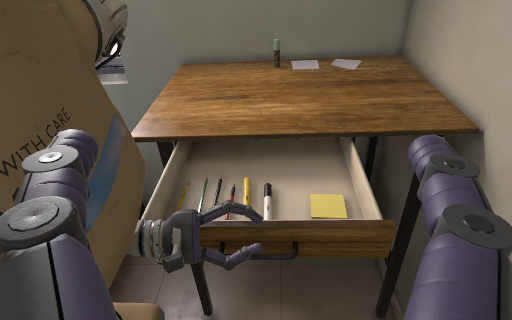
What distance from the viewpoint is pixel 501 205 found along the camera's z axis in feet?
2.389

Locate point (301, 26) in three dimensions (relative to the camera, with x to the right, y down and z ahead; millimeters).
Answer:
(178, -523, 1246)

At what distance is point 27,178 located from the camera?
10.0 centimetres

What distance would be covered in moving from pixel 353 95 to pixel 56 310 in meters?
1.011

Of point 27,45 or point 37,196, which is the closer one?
point 37,196

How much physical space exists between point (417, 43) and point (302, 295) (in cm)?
117.5

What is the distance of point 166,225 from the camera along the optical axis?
1.654 ft

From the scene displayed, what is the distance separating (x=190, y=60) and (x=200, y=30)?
0.435 feet

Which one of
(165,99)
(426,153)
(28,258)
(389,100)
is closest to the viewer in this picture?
(28,258)

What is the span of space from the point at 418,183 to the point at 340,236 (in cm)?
49.9

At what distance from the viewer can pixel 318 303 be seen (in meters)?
1.467

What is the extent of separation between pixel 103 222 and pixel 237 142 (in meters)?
0.667

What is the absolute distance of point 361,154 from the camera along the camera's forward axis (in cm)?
157.2

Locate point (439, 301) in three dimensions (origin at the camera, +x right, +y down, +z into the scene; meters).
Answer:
(0.037, 0.029, 0.065)

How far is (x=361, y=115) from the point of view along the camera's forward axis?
874 millimetres

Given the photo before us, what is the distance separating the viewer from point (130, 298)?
1543 millimetres

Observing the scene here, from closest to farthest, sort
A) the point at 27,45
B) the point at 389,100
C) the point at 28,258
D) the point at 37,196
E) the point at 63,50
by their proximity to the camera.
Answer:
the point at 28,258 < the point at 37,196 < the point at 27,45 < the point at 63,50 < the point at 389,100

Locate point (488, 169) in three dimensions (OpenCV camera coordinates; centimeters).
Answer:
(56.3, 2.3, 77.1)

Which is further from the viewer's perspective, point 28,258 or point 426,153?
point 426,153

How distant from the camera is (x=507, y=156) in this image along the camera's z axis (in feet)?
2.316

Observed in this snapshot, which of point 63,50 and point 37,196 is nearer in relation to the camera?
point 37,196

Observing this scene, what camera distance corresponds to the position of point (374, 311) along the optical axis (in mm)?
1421

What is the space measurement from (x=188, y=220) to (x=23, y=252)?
44.1 centimetres
